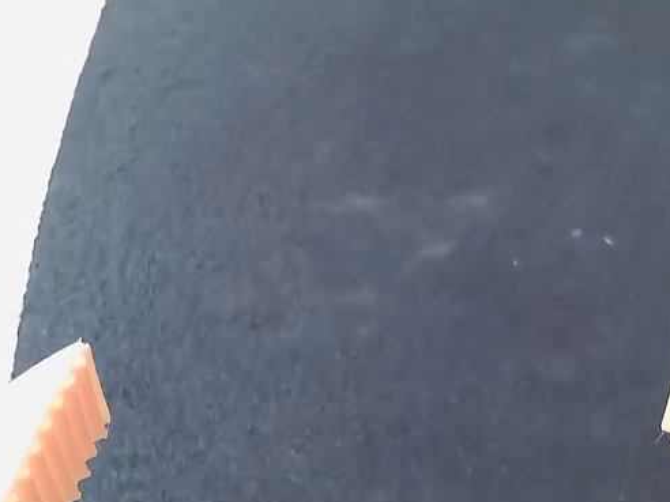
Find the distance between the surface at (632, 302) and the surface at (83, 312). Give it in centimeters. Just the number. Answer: 27.2
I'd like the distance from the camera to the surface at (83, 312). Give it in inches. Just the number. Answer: 14.3
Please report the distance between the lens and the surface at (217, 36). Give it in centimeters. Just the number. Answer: 44.7
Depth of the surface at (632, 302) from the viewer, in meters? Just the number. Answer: 0.336
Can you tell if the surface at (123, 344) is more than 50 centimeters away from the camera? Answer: Nope.
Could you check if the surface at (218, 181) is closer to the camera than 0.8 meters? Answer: Yep.
